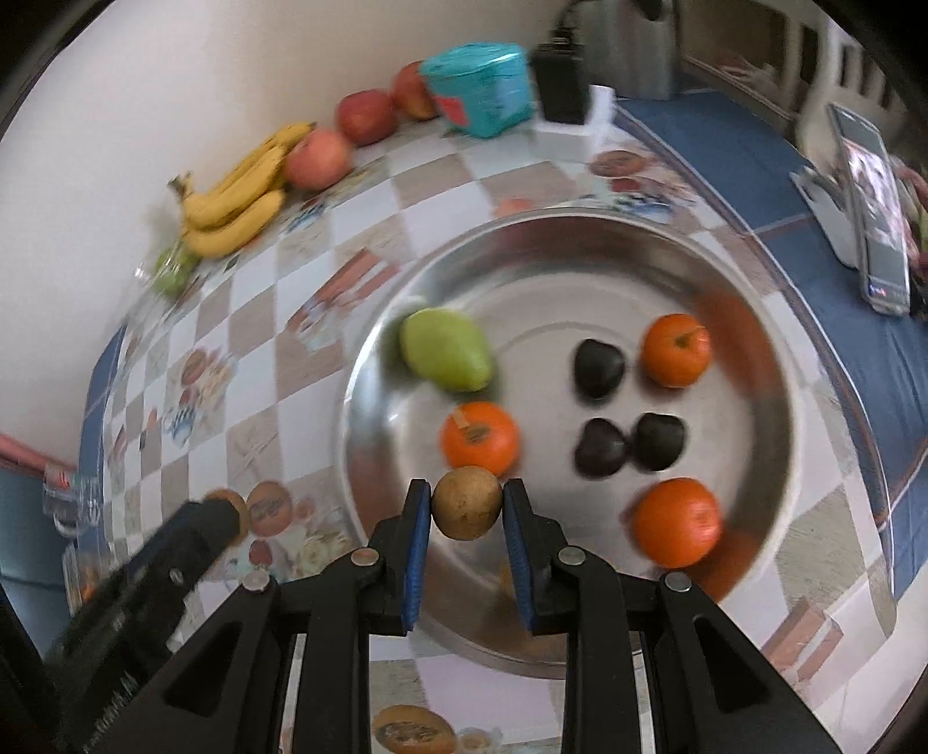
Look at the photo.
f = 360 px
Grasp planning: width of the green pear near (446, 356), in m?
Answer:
Something like 0.037 m.
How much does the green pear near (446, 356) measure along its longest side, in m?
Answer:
0.054 m.
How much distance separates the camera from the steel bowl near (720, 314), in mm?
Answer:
About 145 mm from the camera.
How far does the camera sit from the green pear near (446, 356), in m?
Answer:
0.167 m, roughly.
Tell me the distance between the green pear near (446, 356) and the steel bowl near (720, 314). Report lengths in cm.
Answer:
That's roughly 14.5 cm.
